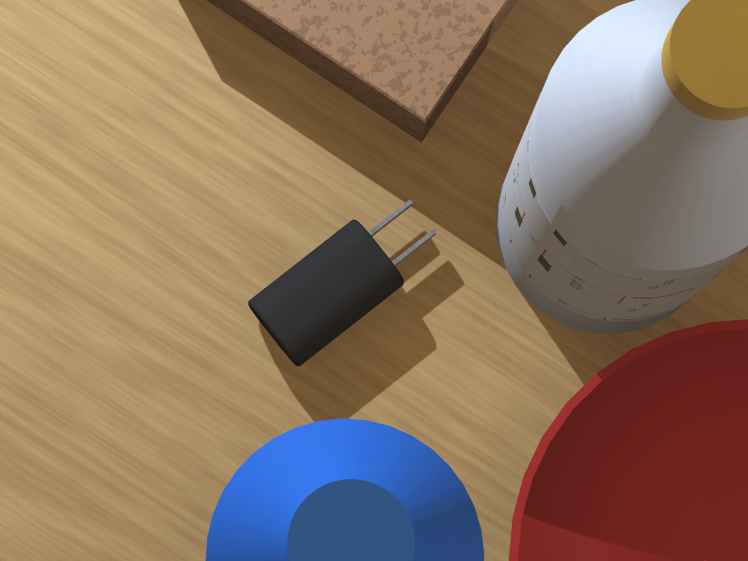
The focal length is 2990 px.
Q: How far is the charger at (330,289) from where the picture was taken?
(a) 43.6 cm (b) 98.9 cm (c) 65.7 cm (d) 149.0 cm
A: b
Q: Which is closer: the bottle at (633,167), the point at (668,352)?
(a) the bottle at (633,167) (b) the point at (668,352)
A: a
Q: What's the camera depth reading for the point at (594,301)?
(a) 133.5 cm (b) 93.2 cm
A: b
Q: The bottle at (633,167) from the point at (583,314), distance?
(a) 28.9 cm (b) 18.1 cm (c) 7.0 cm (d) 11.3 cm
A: b
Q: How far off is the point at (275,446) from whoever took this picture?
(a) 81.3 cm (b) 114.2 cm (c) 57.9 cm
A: a
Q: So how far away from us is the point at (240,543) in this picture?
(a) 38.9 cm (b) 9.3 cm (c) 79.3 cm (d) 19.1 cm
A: c
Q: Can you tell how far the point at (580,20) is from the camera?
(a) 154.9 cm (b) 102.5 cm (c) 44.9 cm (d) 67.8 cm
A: b
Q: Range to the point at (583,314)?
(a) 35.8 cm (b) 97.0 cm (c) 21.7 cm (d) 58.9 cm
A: b
